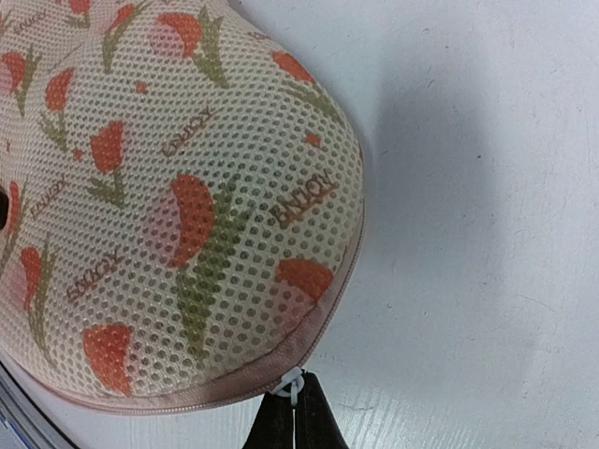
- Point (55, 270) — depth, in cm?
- 9.8 cm
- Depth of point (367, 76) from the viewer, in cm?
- 13.0 cm
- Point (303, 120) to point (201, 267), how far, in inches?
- 2.3 in
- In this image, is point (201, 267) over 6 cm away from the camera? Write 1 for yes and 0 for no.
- 1
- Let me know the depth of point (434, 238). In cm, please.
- 11.6 cm
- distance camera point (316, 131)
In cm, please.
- 10.7 cm
